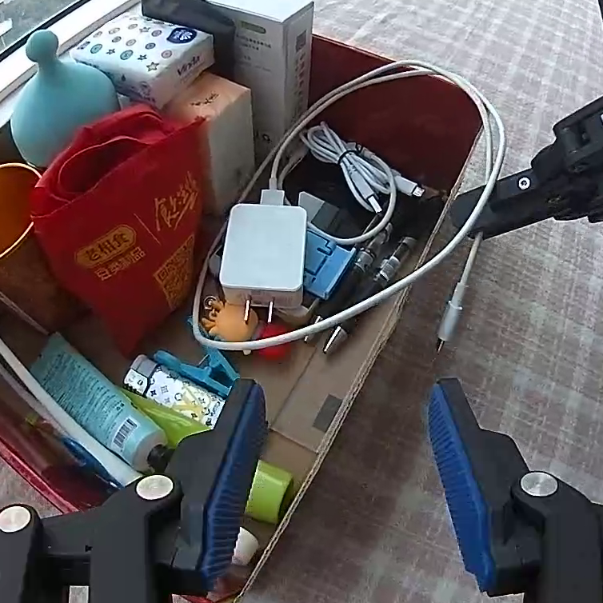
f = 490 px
Taking the red cardboard box at (x=420, y=121) as the reference, is the teal bottle closer or farther from the camera's point of view?
closer
Which direction, right or left, would a robot push the white charger brick at (x=261, y=249) to get it to the teal bottle?
left
For a robot that picked up the white carton at (x=268, y=49), which way would it carry it to reach the red cardboard box at (x=420, y=121), left or right in the frame?
right
Is the white charger brick at (x=261, y=249) narrow enough relative to a 4 inches gripper opening?
Yes
